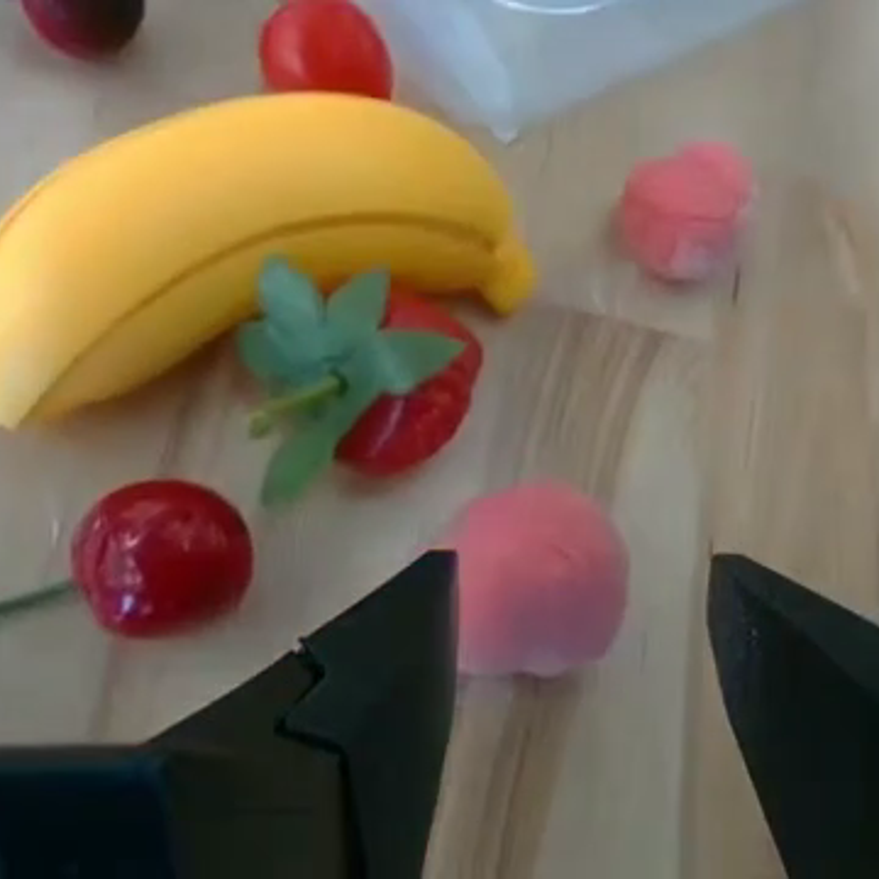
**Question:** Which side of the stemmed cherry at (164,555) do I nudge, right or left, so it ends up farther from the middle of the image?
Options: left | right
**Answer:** right

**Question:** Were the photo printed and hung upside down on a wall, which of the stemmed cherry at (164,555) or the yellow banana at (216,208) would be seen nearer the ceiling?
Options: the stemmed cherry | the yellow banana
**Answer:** the stemmed cherry

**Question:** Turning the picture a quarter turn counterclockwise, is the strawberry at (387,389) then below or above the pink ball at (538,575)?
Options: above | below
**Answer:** below

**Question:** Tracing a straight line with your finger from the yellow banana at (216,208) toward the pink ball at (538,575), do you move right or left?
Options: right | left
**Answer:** right

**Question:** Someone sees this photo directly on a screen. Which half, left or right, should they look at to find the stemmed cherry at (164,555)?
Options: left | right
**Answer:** left

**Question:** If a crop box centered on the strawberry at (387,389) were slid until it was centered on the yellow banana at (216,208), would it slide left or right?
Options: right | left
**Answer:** left

